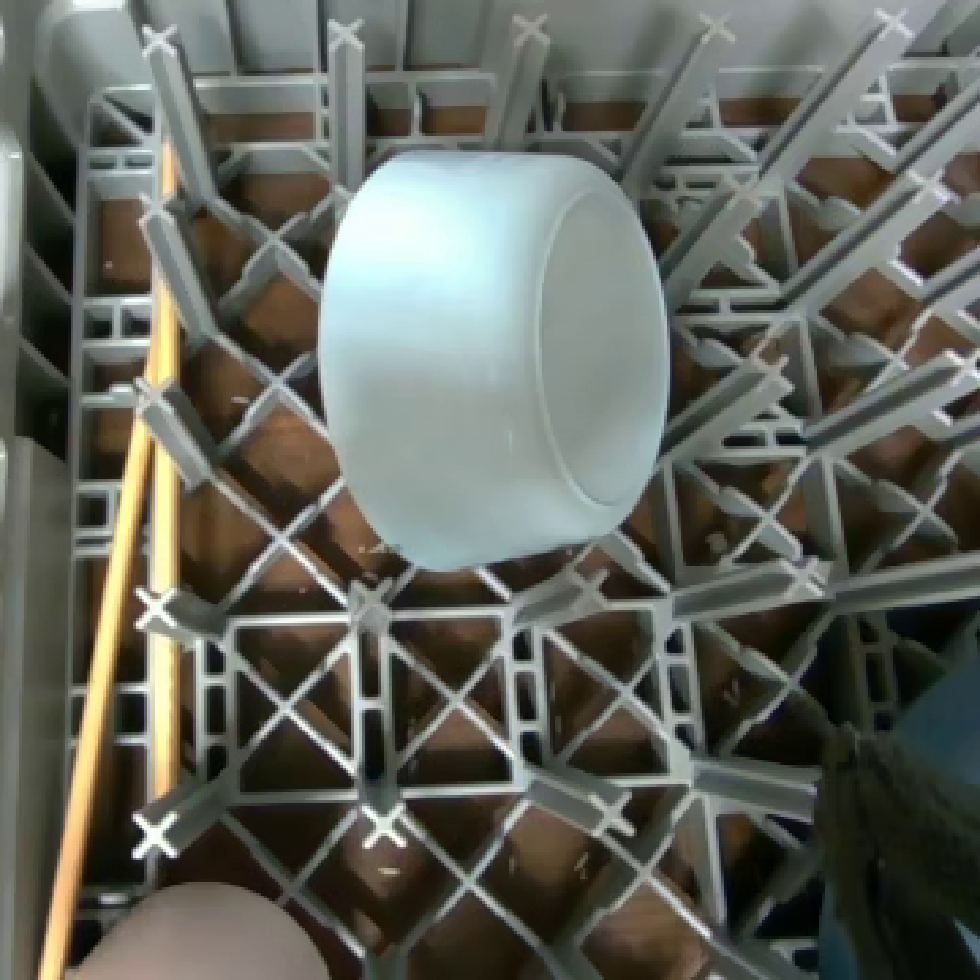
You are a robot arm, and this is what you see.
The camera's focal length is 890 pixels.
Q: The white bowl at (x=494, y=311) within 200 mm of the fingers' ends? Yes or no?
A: Yes.
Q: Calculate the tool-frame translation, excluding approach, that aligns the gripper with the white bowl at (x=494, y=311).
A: Right 28 mm and up 25 mm.
